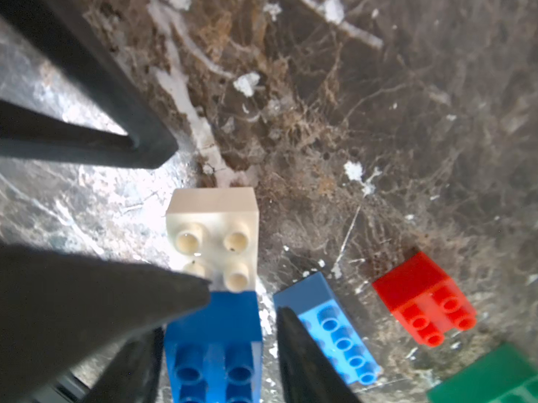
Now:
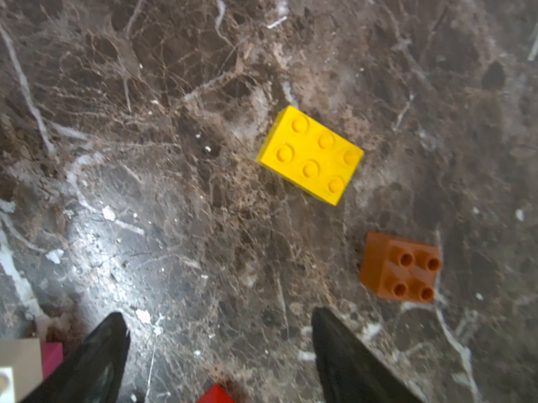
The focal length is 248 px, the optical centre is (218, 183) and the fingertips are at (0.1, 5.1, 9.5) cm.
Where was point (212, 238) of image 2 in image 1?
[484, 55]
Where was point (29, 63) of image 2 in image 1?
out of view
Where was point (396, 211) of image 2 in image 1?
out of view
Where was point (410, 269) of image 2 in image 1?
out of view
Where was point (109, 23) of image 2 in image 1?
out of view
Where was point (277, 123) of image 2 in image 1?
out of view
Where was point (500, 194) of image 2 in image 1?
out of view
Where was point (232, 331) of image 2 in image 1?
[464, 192]
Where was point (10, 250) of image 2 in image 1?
[184, 75]
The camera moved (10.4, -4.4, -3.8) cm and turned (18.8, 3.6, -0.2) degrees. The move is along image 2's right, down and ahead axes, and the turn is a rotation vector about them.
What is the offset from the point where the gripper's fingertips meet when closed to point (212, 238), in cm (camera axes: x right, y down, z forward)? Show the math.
In image 1: (484, 55)
Lens distortion: small
With the camera's turn undone = (484, 55) rotated by (-18.8, -3.6, 0.2) degrees = (430, 151)
Shift in x = 430 − 212 = 218 px
Pixels from centre = 430 − 218 = 212 px
Depth = (focal length × move right − pixels from centre × move ahead) / shift = (248 × 10.4 − 212 × (-3.8)) / 218 = (2579.2 − (-805.6)) / 218 = 3384.8 / 218 = 15.5 cm
Right of the camera ≈ -0.4 cm
Down from the camera ≈ 3.2 cm
From the fingertips = (right, down, depth) − fingertips = (-0.4, 3.2, 15.5) − (0.1, 5.1, 9.5) = (-0.5, -1.9, 6.0) cm
Is that point where the fingertips would close? no
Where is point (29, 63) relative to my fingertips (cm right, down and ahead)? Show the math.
In image 1: out of view, so can't triangulate
Depth by eye ≈ 14.0 cm
Right of the camera ≈ -10.7 cm
Down from the camera ≈ -6.4 cm
From the fingertips = (right, down, depth) − fingertips = (-10.7, -6.4, 14.0) − (0.1, 5.1, 9.5) = (-10.8, -11.5, 4.5) cm
Is that point where the fingertips would close? no
